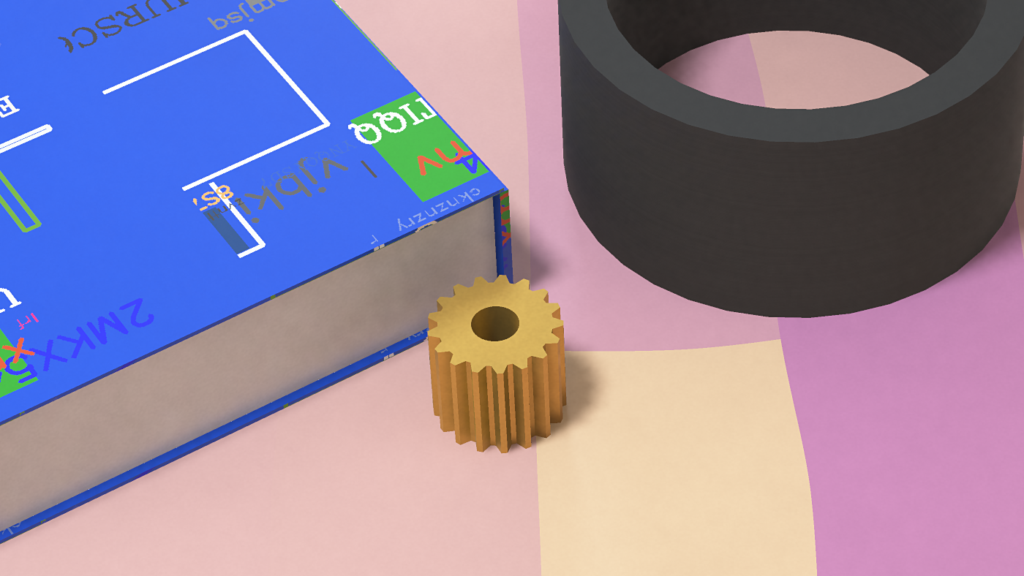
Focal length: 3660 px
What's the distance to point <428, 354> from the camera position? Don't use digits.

Seventy-two centimetres.

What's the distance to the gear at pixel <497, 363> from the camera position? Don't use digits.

Sixty-nine centimetres.

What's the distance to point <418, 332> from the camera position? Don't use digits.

Seventy-two centimetres.

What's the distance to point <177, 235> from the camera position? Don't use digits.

Seventy centimetres.

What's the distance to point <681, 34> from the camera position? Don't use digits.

Seventy-eight centimetres.

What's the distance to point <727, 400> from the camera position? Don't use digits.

Seventy-one centimetres.

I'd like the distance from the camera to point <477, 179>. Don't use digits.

Seventy-one centimetres.

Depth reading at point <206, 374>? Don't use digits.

Seventy centimetres.

